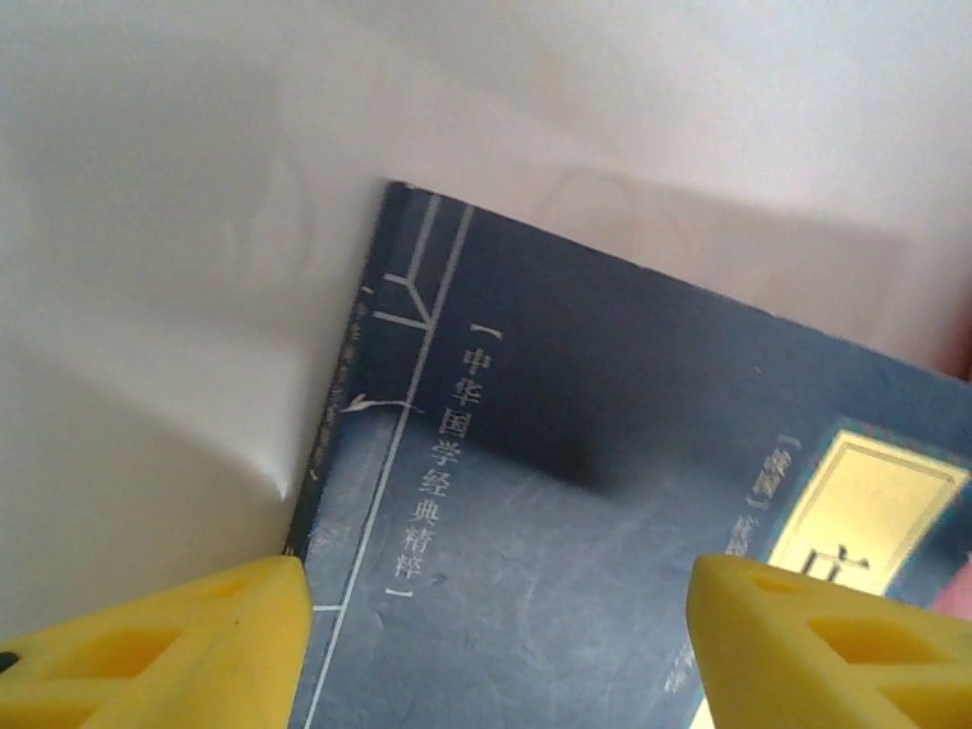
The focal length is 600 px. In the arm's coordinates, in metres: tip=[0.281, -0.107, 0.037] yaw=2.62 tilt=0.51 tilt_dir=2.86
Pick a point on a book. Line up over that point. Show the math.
Book: pixel (558, 421)
Spot straight below the gripper: (479, 565)
Offset right in the image ≈ 0.014 m
Offset up in the image ≈ 0.024 m
Image right, in the arm's axes = (cos(yaw), sin(yaw)) = (cos(2.62), sin(2.62)) = (-0.867, 0.498)
Image up, in the arm's axes = (-sin(yaw), cos(yaw)) = (-0.498, -0.867)
Move = offset right · image right + offset up · image up = 0.014 · (-0.867, 0.498) + 0.024 · (-0.498, -0.867) = (-0.024, -0.014) m
Goal = tip + move = (0.281, -0.107) + (-0.024, -0.014) = (0.257, -0.121) m
Length of the move = √((-0.024)² + (-0.014)²) = 0.028 m
Already lined up (within 0.02 m)? 0.028 ≥ 0.02, so no
